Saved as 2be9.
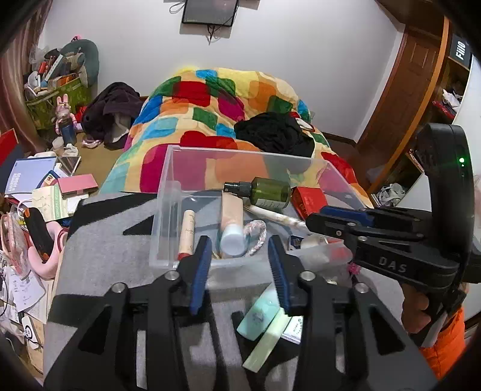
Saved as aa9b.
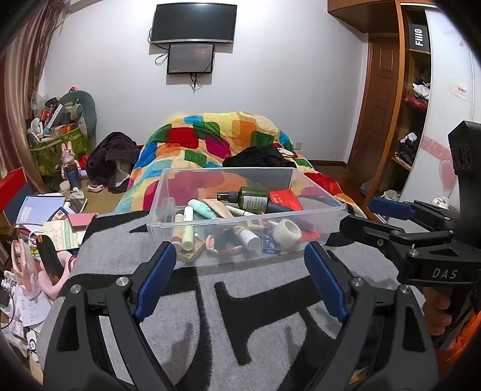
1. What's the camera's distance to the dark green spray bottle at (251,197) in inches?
Approximately 12.6 inches
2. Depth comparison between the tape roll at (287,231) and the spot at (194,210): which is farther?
The spot at (194,210)
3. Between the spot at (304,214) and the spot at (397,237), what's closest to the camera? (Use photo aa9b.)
The spot at (397,237)
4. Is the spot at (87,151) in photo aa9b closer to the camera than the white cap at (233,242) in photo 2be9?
No
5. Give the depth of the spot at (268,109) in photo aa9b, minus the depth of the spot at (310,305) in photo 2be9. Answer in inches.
66.5 inches
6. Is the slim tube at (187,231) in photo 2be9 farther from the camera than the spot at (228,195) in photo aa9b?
No
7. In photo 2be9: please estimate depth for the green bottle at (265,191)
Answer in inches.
Approximately 10.0 inches
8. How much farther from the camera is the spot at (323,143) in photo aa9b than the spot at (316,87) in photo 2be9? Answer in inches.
22.4 inches
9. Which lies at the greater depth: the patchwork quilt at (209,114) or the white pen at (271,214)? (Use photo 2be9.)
The patchwork quilt
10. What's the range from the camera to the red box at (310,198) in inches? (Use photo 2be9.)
Approximately 10.8 inches
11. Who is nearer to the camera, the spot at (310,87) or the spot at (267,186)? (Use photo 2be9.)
The spot at (267,186)
